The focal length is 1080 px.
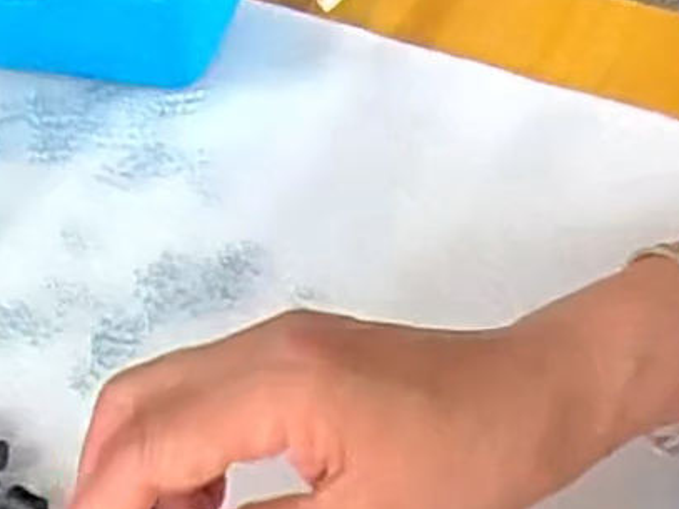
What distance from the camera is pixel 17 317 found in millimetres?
425

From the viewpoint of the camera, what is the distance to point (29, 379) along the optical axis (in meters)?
0.41

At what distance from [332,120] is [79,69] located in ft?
0.38

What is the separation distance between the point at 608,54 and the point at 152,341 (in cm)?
25.1

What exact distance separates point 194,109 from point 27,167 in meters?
0.07

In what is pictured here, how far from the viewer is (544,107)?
0.46 meters

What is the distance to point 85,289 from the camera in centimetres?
42.8

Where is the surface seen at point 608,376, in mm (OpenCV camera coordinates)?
(72, 32, 288)

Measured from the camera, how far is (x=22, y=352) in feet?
1.37

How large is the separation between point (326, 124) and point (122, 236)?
3.75 inches

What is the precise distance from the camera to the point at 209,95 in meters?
0.48

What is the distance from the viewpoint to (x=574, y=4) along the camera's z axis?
509 millimetres

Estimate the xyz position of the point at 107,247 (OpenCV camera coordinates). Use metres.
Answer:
(-0.089, -0.004, 0.439)

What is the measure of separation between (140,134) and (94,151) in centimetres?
2.0

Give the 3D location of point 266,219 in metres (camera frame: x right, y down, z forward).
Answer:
(-0.028, -0.015, 0.436)

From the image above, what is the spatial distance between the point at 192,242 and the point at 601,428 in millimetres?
200

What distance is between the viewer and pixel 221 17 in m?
0.46

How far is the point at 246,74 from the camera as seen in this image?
1.587 feet

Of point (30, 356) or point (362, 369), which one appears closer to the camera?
point (362, 369)
